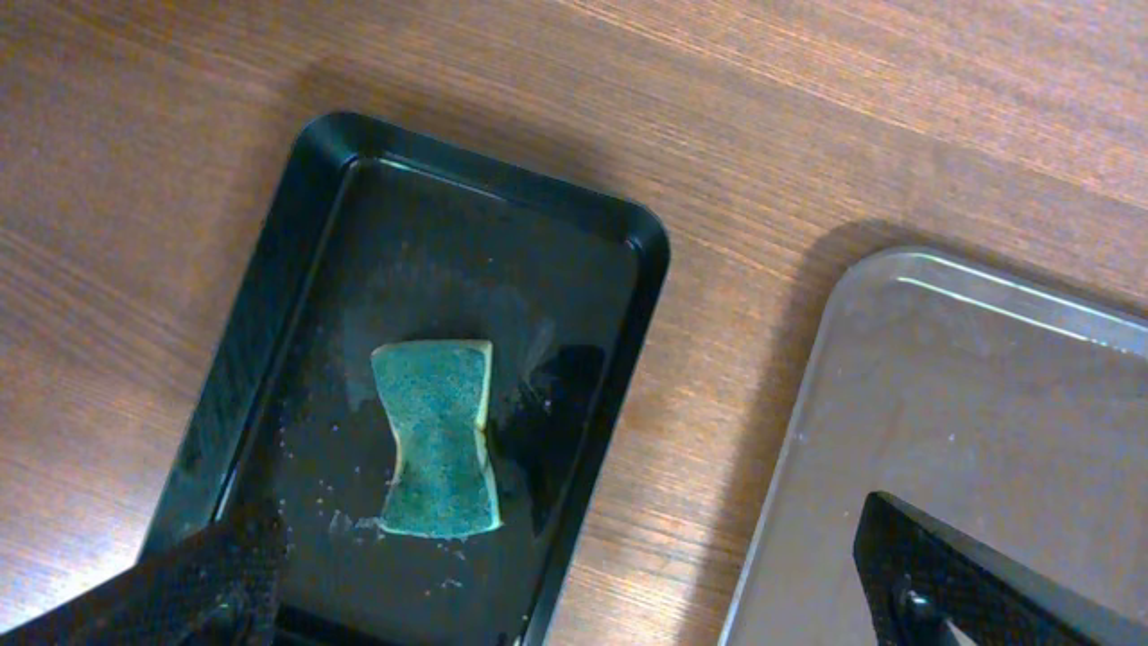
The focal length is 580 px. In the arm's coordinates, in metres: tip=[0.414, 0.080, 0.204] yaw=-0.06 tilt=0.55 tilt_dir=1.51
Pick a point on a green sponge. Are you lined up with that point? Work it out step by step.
Green sponge: pixel (433, 374)
Where the gripper would land: (573, 427)
Gap right in the picture ≈ -0.067 m
Gap up in the picture ≈ 0.027 m
Picture right, in the arm's axes = (cos(yaw), sin(yaw)) = (cos(-0.06), sin(-0.06)) = (0.998, -0.060)
Picture up, in the arm's axes = (-sin(yaw), cos(yaw)) = (0.060, 0.998)
Move = gap right × picture right + gap up × picture up = -0.067 × (0.998, -0.060) + 0.027 × (0.060, 0.998) = (-0.065, 0.031) m
New position = tip + move = (0.414, 0.080) + (-0.065, 0.031) = (0.349, 0.111) m
Length of the move = √((-0.065)² + 0.031²) = 0.072 m
Lined up (within 0.02 m)? 0.072 ≥ 0.02, so no
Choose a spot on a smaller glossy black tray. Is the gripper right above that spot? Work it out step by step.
Smaller glossy black tray: pixel (427, 243)
Where the gripper would land: (573, 427)
Gap right in the picture ≈ -0.080 m
Gap up in the picture ≈ 0.097 m
Picture right, in the arm's axes = (cos(yaw), sin(yaw)) = (cos(-0.06), sin(-0.06)) = (0.998, -0.060)
Picture up, in the arm's axes = (-sin(yaw), cos(yaw)) = (0.060, 0.998)
Move = gap right × picture right + gap up × picture up = -0.080 × (0.998, -0.060) + 0.097 × (0.060, 0.998) = (-0.074, 0.102) m
New position = tip + move = (0.414, 0.080) + (-0.074, 0.102) = (0.340, 0.182) m
Length of the move = √((-0.074)² + 0.102²) = 0.126 m
Lined up (within 0.02 m)? 0.126 ≥ 0.02, so no
